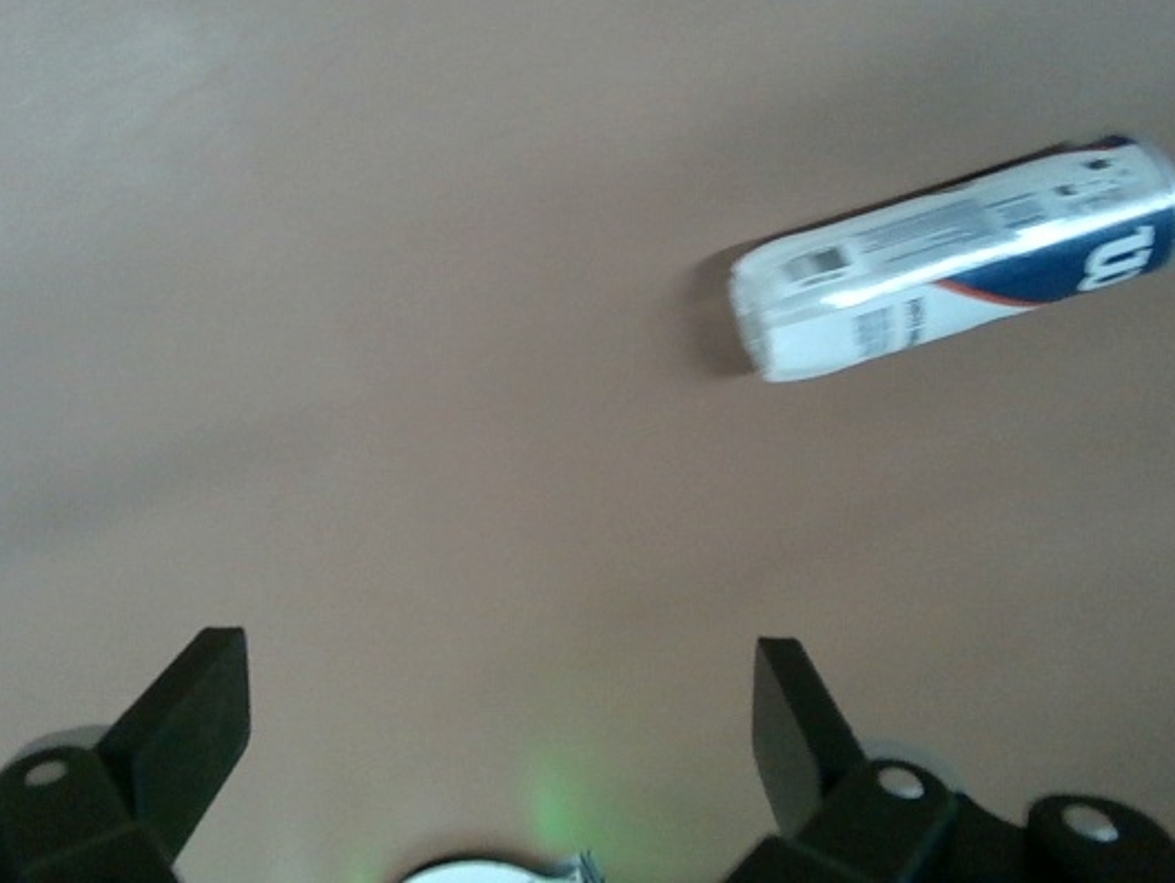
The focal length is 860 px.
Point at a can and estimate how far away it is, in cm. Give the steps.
Position in the image: (1074, 218)
Edge pixels: (938, 187), (983, 322)
Span in pixels = sqrt((983 - 938)**2 + (322 - 187)**2) = 142 px
Actual span ~ 7.2 cm
Distance from the camera = focal length * actual span / span in pixels = 860 * 7.2 / 142 = 43.6 cm
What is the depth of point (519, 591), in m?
0.553
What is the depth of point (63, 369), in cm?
46.7
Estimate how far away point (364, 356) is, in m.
0.481
